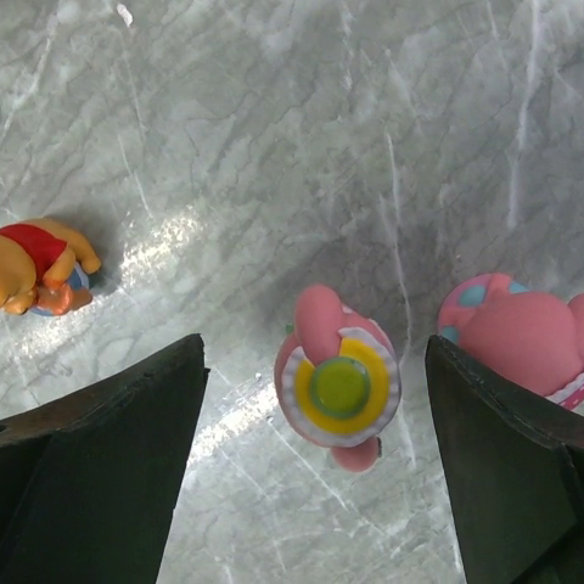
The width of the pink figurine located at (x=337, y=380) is 1.5 inches.
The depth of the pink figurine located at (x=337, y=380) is 5.1 inches.
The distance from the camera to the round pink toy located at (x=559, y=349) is 5.2 inches.
